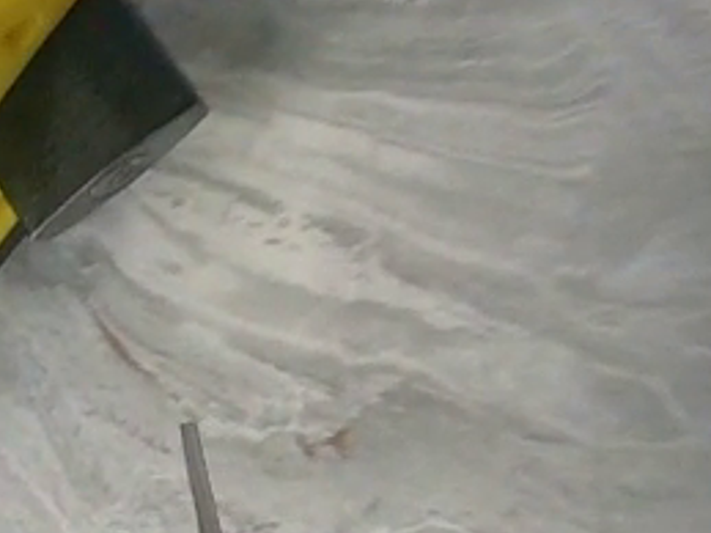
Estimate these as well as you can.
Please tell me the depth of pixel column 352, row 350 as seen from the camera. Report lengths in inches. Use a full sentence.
From where the picture was taken, pixel column 352, row 350 is about 6.5 inches away.

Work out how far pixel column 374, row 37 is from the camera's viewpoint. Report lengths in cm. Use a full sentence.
Relative to the camera, pixel column 374, row 37 sits at a depth of 16.3 centimetres.

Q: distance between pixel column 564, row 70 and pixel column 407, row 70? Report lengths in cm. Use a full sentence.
A string stretched from pixel column 564, row 70 to pixel column 407, row 70 would measure 2.7 centimetres.

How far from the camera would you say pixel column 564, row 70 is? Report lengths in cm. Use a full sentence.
From the viewpoint of this photo, pixel column 564, row 70 is 14.0 centimetres away.

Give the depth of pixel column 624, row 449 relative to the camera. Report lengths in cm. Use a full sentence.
The estimated depth of pixel column 624, row 449 from the camera is 13.3 centimetres.

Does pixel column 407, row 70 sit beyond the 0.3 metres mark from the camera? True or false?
false

